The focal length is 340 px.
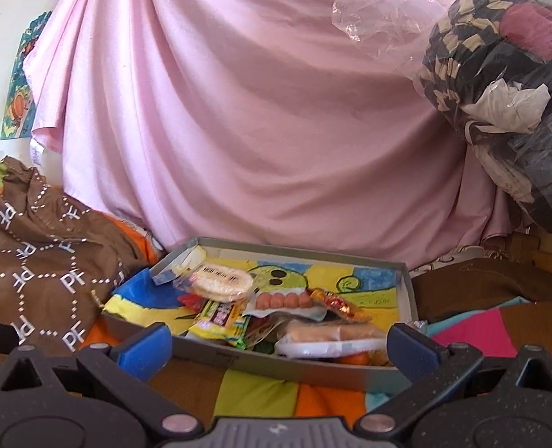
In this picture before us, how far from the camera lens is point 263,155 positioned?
560 mm

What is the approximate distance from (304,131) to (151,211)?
0.297 metres

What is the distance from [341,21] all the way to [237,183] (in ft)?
1.100

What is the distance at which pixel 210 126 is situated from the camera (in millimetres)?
573

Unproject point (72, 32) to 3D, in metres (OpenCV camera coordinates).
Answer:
(-0.457, -0.442, 0.572)

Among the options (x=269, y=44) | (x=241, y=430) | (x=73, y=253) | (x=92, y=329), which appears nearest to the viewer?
(x=241, y=430)

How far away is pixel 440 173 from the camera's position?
0.550m

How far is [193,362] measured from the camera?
0.325m

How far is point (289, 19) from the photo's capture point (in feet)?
1.865

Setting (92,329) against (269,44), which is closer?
(92,329)

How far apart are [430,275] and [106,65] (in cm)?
68.7

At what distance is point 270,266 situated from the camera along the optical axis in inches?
20.89

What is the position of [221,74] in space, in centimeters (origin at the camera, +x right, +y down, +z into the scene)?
(-9.9, -27.3, 56.7)

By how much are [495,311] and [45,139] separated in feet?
2.887

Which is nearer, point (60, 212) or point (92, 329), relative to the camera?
point (92, 329)

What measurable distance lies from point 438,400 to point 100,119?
68.2 centimetres

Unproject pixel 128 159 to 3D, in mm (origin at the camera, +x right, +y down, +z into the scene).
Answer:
(-261, -118, 554)

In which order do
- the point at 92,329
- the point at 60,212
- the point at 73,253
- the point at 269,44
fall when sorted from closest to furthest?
the point at 92,329 → the point at 73,253 → the point at 60,212 → the point at 269,44

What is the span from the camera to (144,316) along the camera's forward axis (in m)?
0.390

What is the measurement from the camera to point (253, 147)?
1.842ft

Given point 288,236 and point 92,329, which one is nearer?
point 92,329

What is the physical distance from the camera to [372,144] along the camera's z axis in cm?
54.3

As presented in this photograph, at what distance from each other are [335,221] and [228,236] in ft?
0.586
